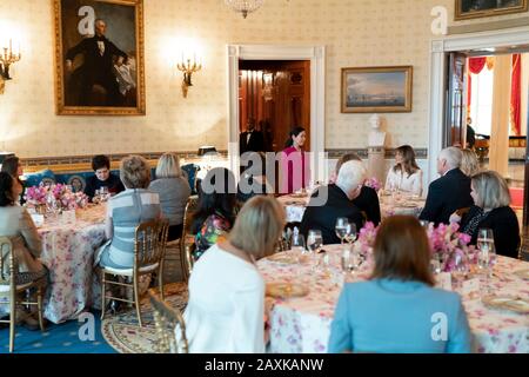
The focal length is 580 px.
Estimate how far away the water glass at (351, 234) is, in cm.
369.5
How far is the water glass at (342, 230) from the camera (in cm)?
374.2
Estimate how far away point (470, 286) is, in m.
3.071
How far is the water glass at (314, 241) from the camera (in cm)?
346.0
